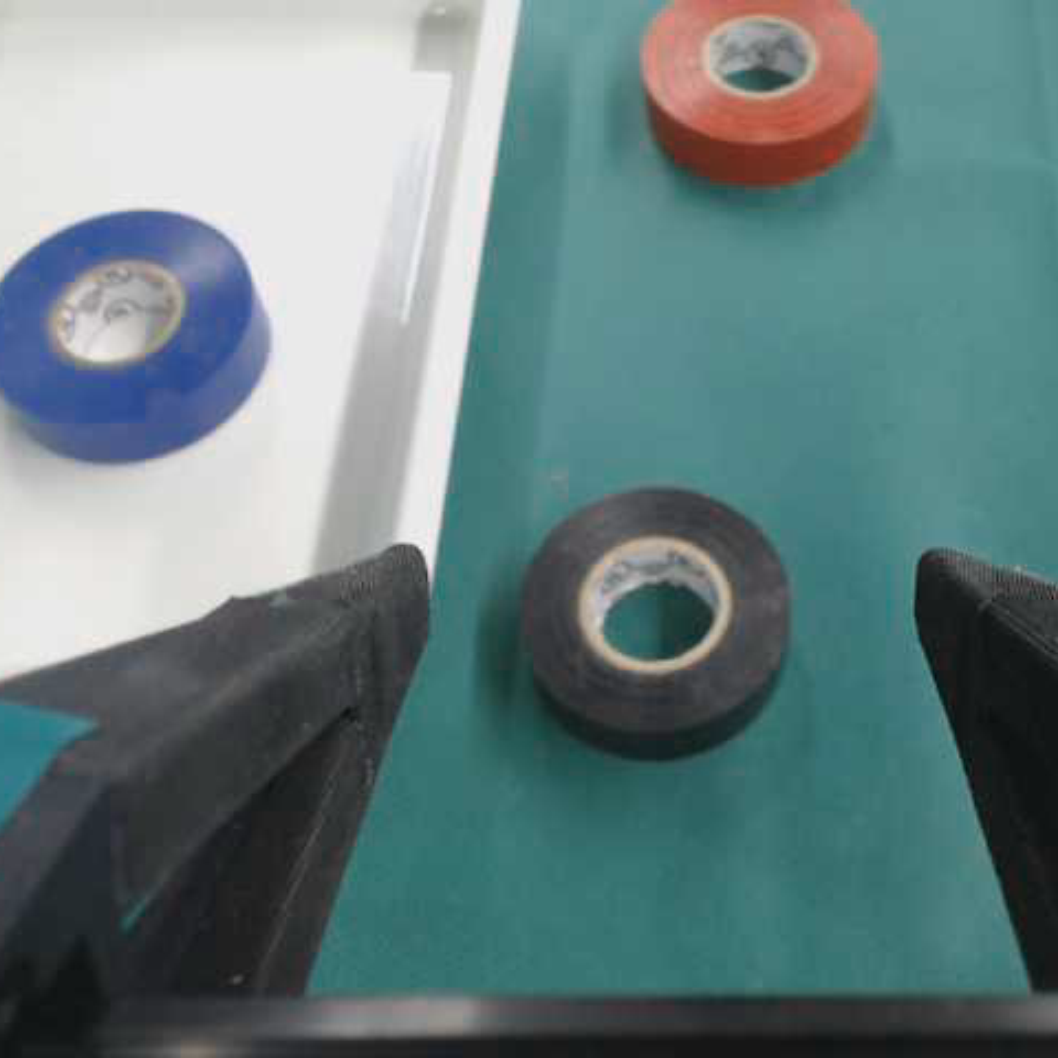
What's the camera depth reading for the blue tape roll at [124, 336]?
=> That's 40.3 cm.
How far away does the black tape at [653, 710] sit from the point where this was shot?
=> Depth: 32.5 cm.
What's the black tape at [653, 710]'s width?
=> About 6.3 cm.
